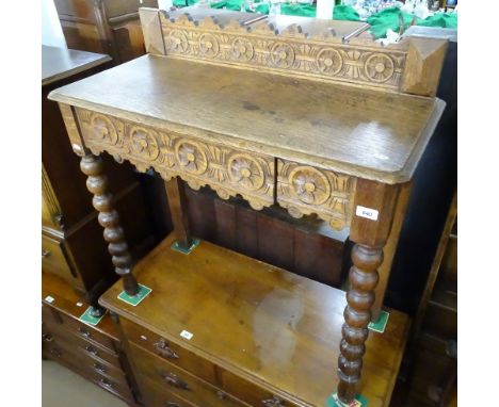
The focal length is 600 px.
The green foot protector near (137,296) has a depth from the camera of 1.92 m.
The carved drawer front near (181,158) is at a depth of 1.45 m.
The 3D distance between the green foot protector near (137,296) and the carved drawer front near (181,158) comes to 0.65 m.
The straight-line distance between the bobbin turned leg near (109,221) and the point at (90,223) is 0.34 m.
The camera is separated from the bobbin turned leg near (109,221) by 1.75 m.
